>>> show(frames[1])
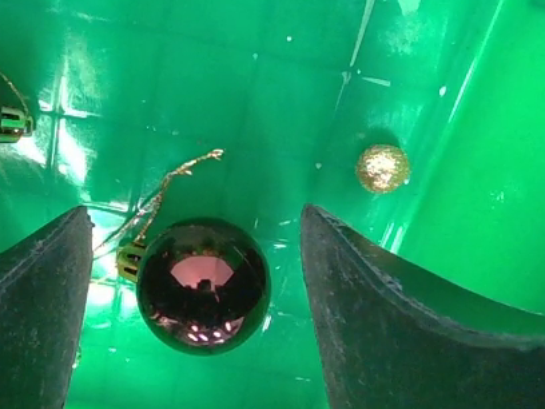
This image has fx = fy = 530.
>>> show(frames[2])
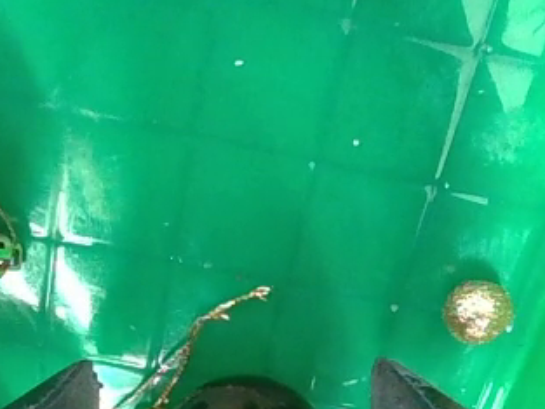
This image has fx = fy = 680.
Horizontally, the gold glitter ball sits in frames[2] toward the right.
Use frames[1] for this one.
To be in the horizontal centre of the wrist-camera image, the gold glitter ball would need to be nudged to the left.
